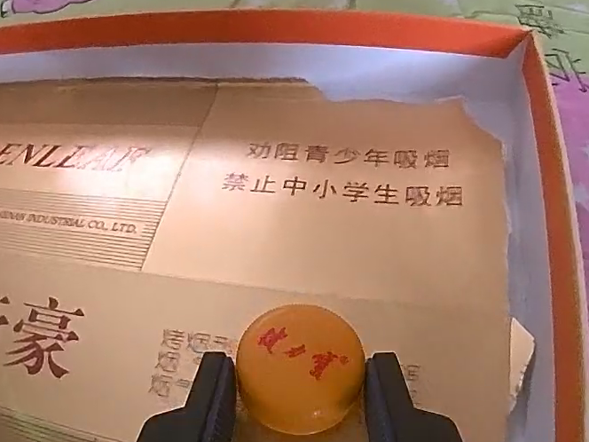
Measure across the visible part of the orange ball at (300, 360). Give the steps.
Physical span ≈ 3.1 cm
Endpoints: (300, 303), (300, 436)
Span in pixels = 436 - 303 = 133 px
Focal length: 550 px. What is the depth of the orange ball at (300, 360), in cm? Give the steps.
Depth = focal length * physical span / span in pixels = 550 * 3.1 / 133 = 12.8 cm
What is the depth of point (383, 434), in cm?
9.5
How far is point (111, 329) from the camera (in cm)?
14.3
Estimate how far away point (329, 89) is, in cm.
19.0
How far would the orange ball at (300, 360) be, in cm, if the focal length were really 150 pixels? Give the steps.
Depth = focal length * physical span / span in pixels = 150 * 3.1 / 133 = 3.5 cm
